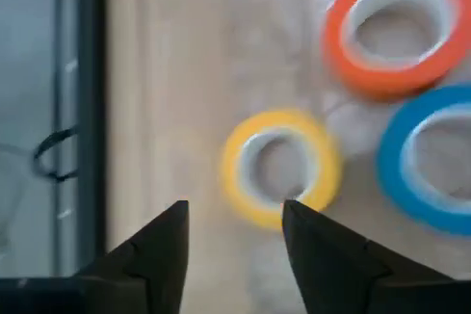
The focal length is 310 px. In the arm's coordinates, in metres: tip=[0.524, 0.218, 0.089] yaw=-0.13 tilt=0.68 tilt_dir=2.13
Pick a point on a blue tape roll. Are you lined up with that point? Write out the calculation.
Blue tape roll: pixel (453, 158)
Where the gripper would land, going straight down: (270, 208)
Error right in the image ~ 0.079 m
Error up in the image ~ 0.022 m
Image right, in the arm's axes = (cos(yaw), sin(yaw)) = (cos(-0.13), sin(-0.13)) = (0.992, -0.130)
Image up, in the arm's axes = (-sin(yaw), cos(yaw)) = (0.130, 0.992)
Move = error right * image right + error up * image up = 0.079 * (0.992, -0.130) + 0.022 * (0.130, 0.992) = (0.081, 0.012) m
Goal = tip + move = (0.524, 0.218) + (0.081, 0.012) = (0.605, 0.230) m
Length of the move = sqrt(0.081**2 + 0.012**2) = 0.082 m
Lined up (within 0.02 m)? 0.082 >= 0.02, so no
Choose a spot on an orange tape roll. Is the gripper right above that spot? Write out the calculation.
Orange tape roll: pixel (401, 27)
Where the gripper would land, going straight down: (270, 208)
Error right in the image ~ 0.064 m
Error up in the image ~ 0.089 m
Image right, in the arm's axes = (cos(yaw), sin(yaw)) = (cos(-0.13), sin(-0.13)) = (0.992, -0.130)
Image up, in the arm's axes = (-sin(yaw), cos(yaw)) = (0.130, 0.992)
Move = error right * image right + error up * image up = 0.064 * (0.992, -0.130) + 0.089 * (0.130, 0.992) = (0.075, 0.080) m
Goal = tip + move = (0.524, 0.218) + (0.075, 0.080) = (0.599, 0.298) m
Length of the move = sqrt(0.075**2 + 0.080**2) = 0.110 m
Lined up (within 0.02 m)? 0.110 >= 0.02, so no
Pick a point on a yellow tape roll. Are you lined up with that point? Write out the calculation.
Yellow tape roll: pixel (281, 166)
Where the gripper would land, going straight down: (270, 208)
Error right in the image ~ 0.000 m
Error up in the image ~ 0.024 m
Image right, in the arm's axes = (cos(yaw), sin(yaw)) = (cos(-0.13), sin(-0.13)) = (0.992, -0.130)
Image up, in the arm's axes = (-sin(yaw), cos(yaw)) = (0.130, 0.992)
Move = error right * image right + error up * image up = 0.000 * (0.992, -0.130) + 0.024 * (0.130, 0.992) = (0.003, 0.024) m
Goal = tip + move = (0.524, 0.218) + (0.003, 0.024) = (0.527, 0.242) m
Length of the move = sqrt(0.003**2 + 0.024**2) = 0.024 m
Lined up (within 0.02 m)? 0.024 >= 0.02, so no
